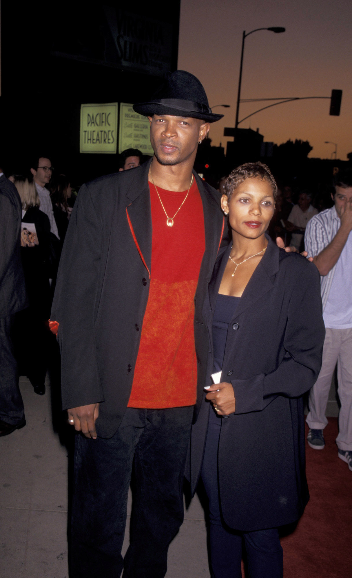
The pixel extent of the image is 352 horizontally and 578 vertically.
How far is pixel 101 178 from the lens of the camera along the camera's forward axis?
208 cm

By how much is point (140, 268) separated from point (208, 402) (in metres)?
0.75

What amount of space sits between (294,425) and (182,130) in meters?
1.49

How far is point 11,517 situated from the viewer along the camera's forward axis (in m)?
2.94

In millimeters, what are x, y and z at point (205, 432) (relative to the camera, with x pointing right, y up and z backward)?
(144, -704, -2229)

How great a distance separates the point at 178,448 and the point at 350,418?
230cm

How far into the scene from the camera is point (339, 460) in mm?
4035

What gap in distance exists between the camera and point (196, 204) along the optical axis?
227 cm

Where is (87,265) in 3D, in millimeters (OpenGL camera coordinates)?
(-378, 100, -1946)

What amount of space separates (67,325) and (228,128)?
69.3 ft

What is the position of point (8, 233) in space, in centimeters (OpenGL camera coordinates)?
(-139, 46, -376)

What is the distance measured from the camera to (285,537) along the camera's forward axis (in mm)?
3043

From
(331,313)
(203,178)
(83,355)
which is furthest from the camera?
(203,178)

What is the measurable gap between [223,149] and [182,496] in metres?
72.3

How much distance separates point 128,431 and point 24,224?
3.28 m

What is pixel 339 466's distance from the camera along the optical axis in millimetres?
3938

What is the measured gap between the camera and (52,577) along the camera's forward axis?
99.3 inches

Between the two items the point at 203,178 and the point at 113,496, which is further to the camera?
the point at 203,178

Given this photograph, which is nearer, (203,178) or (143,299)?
(143,299)

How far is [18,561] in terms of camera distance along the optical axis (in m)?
2.59

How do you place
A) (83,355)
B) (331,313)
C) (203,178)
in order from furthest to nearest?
(203,178), (331,313), (83,355)

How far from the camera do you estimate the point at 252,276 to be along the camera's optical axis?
2.06 m
